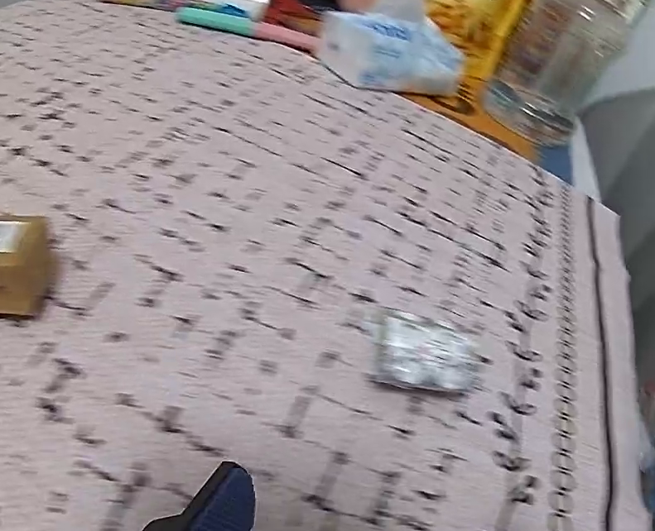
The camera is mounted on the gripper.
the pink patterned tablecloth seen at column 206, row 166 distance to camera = 11.9in
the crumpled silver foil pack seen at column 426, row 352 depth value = 8.0in
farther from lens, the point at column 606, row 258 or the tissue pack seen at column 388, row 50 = the tissue pack seen at column 388, row 50
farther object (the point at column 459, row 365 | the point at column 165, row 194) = the point at column 165, row 194
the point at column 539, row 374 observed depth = 9.8in
